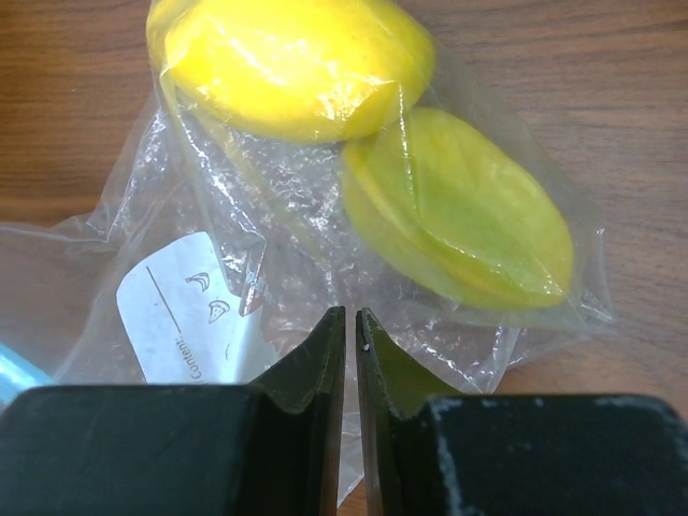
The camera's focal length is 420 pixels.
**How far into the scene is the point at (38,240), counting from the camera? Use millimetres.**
260

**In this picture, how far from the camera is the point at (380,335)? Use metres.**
0.112

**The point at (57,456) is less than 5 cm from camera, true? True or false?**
true

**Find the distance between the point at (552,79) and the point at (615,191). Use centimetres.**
5.2

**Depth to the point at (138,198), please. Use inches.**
9.1

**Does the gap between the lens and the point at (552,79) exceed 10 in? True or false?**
false

